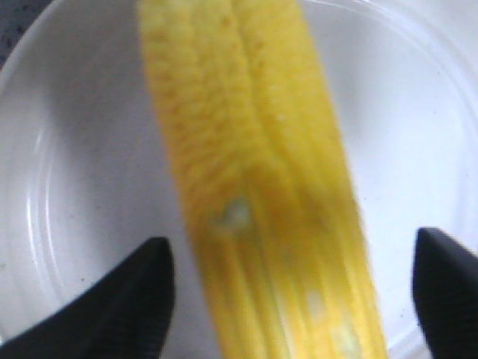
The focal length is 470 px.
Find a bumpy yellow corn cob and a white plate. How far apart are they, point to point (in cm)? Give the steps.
Bumpy yellow corn cob: at (240, 97), depth ≈ 10.1 cm
White plate: at (457, 128), depth ≈ 17.4 cm
Offset across the image ≈ 7.2 cm
Depth offset = 17.4 − 10.1 = 7.3 cm
Total distance = √(offset across the image² + depth offset²) = √(7.2² + 7.3²) = 10.3 cm
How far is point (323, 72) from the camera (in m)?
0.169
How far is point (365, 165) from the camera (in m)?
0.174
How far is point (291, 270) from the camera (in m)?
0.099
